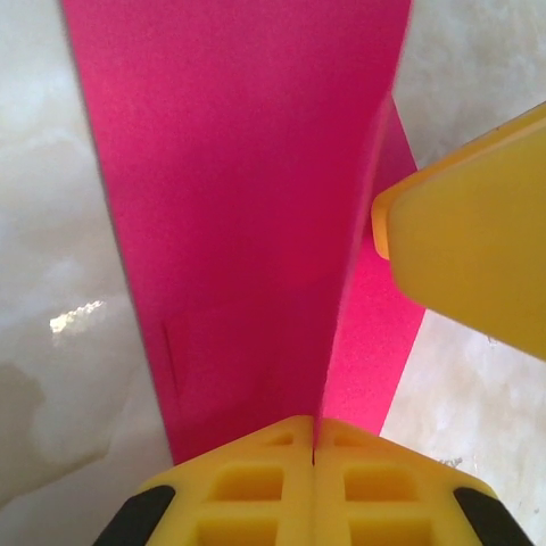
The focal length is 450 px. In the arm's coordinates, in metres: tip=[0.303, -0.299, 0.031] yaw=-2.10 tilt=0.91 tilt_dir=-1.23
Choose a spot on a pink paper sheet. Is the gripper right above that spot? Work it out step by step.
Pink paper sheet: at (239, 113)
Spot straight below the gripper: (270, 431)
Offset right in the image ≈ -0.013 m
Offset up in the image ≈ 0.077 m
Image right, in the arm's axes = (cos(yaw), sin(yaw)) = (cos(-2.10), sin(-2.10)) = (-0.505, -0.863)
Image up, in the arm's axes = (-sin(yaw), cos(yaw)) = (0.863, -0.505)
Move = offset right × image right + offset up × image up = -0.013 × (-0.505, -0.863) + 0.077 × (0.863, -0.505) = (0.073, -0.028) m
Target = tip + move = (0.303, -0.299) + (0.073, -0.028) = (0.376, -0.327) m
Distance to move = √(0.073² + (-0.028)²) = 0.078 m
Lined up (within 0.02 m)? 0.078 ≥ 0.02, so no
